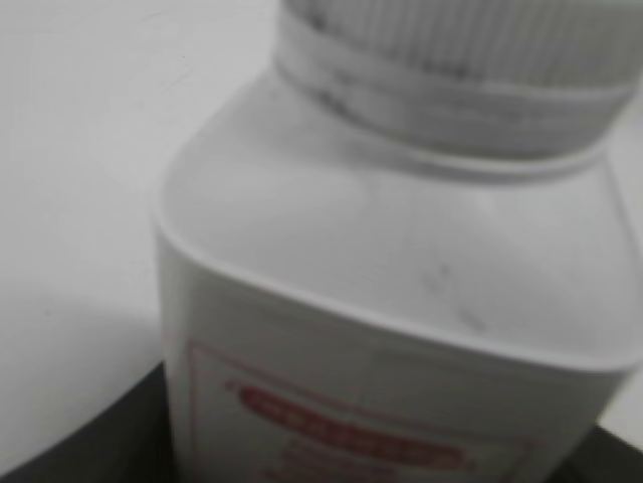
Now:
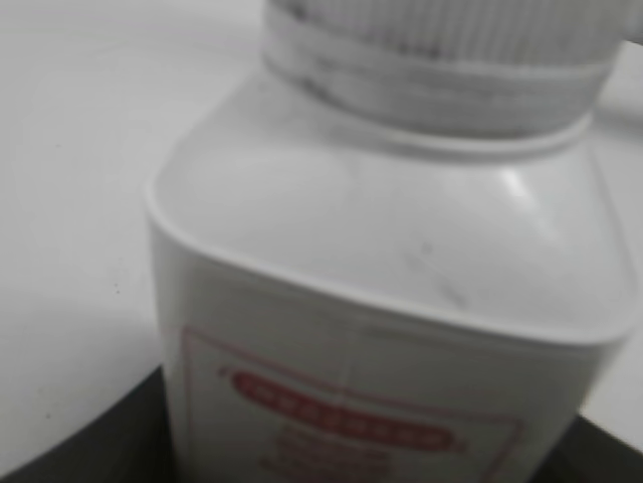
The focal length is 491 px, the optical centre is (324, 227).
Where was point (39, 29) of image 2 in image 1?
out of view
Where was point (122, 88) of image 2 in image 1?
[198, 30]
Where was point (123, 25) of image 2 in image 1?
out of view
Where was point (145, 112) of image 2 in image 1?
[223, 54]
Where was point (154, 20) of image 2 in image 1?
out of view
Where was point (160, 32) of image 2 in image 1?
out of view
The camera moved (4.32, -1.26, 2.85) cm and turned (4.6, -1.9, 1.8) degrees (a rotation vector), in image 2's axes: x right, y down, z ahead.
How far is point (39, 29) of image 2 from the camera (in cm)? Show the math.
In image 1: out of view, so can't triangulate
Estimated depth ≈ 29.4 cm
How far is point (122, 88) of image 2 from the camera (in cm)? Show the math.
In image 1: (198, 30)
Lens distortion: small
With the camera's turn undone = (198, 30) rotated by (-4.6, 1.9, -1.8) degrees = (213, 79)
Disparity in x = 213 - 122 = 91 px
Pixels from centre = 213 - 324 = -111 px
Depth = (focal length · move right - pixels from centre · move ahead) / disparity = (491 · 4.32 - (-111) · 2.85) / 91 = (2121.12 - (-316.35)) / 91 = 2437.47 / 91 = 26.8 cm
